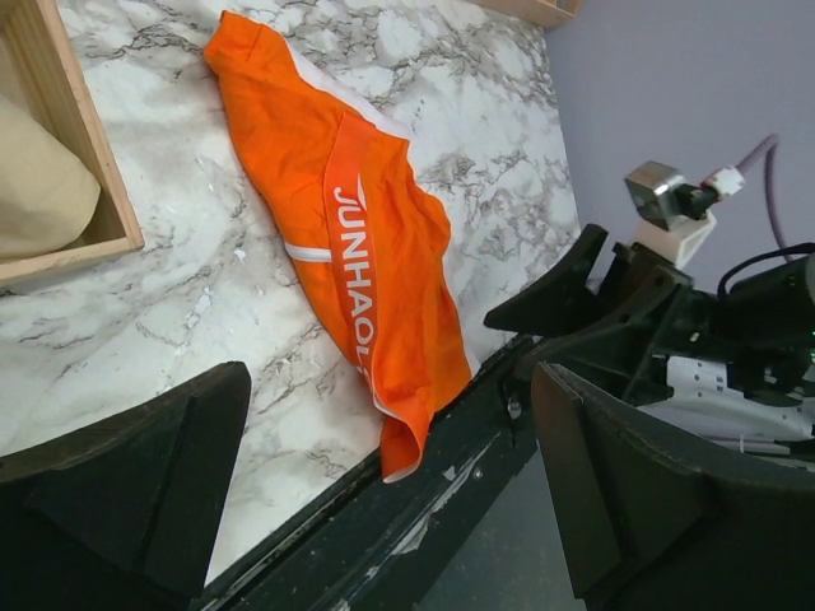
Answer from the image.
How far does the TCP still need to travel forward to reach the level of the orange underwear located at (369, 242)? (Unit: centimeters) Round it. About 18cm, forward only.
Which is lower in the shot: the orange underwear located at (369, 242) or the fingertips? In the shot, the fingertips appear lower than the orange underwear located at (369, 242).
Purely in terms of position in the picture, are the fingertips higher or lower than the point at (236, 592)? The fingertips are higher in the picture.
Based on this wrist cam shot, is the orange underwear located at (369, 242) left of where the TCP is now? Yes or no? yes
